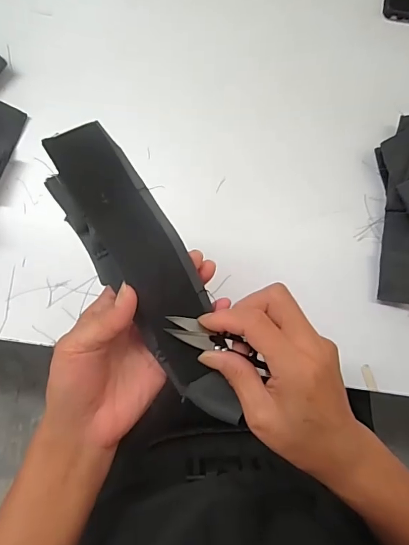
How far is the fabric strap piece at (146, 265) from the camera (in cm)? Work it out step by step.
Edges: (53, 137), (240, 422)
Actual span ≈ 22.0 cm
Span in the image = √((240 − 53)² + (422 − 137)²) = 341 px
Focal length ≈ 400 px
Depth = focal length × actual span / span in the image = 400 × 22.0 / 341 = 25.8 cm
